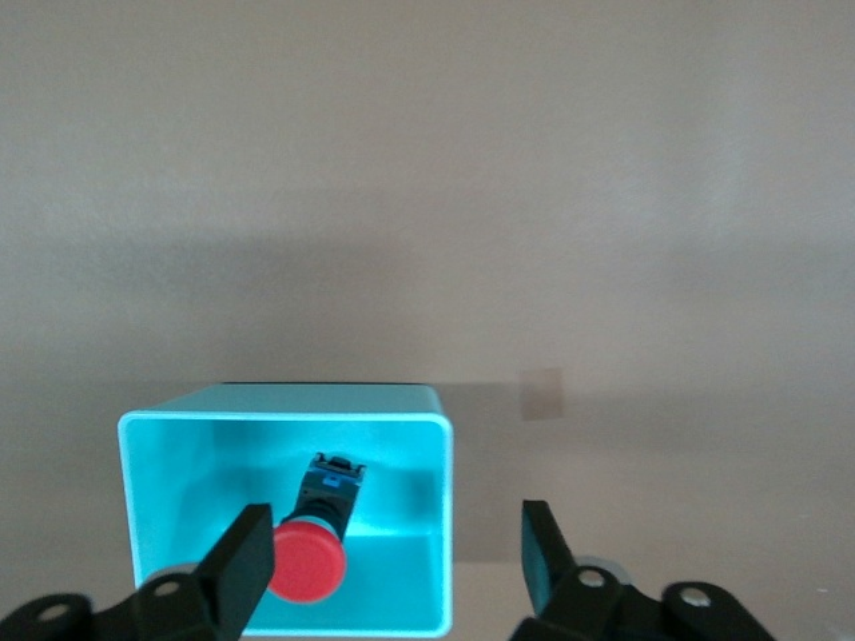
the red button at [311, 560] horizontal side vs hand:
left
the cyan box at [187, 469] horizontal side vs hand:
left
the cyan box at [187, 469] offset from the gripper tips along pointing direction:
9.7 centimeters
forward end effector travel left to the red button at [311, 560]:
4.6 centimeters
